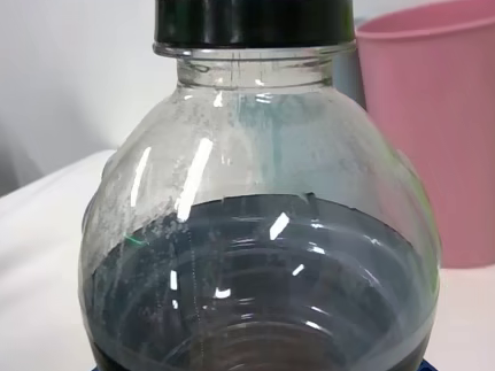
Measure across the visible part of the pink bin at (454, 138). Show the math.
True span: about 27.2 cm
Edge pixels: (446, 1), (476, 267)
Span in the image = sqrt((476 - 446)^2 + (267 - 1)^2) = 268 px
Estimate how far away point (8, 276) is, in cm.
66.5
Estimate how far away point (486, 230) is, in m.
0.413
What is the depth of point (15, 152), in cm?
158.2
